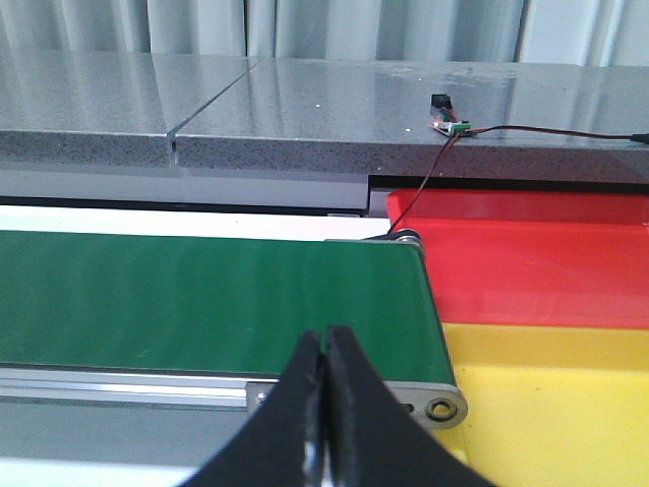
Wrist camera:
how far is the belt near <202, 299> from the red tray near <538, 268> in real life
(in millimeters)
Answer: 341 mm.
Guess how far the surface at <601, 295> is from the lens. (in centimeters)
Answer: 46.5 cm.
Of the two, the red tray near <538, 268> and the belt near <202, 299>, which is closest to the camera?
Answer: The belt.
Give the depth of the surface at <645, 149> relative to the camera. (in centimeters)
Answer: 53.5 cm.
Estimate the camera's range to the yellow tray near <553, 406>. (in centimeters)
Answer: 34.4 cm.
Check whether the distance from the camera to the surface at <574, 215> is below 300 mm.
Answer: No.
